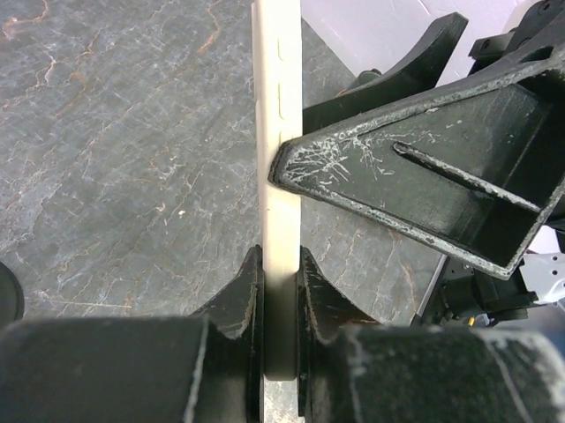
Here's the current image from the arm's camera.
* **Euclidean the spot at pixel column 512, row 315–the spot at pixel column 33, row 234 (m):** 0.601
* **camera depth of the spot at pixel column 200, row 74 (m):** 0.522
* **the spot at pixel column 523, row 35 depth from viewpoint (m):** 0.141
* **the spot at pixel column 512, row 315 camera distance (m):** 0.484
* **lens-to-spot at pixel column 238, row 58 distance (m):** 0.575
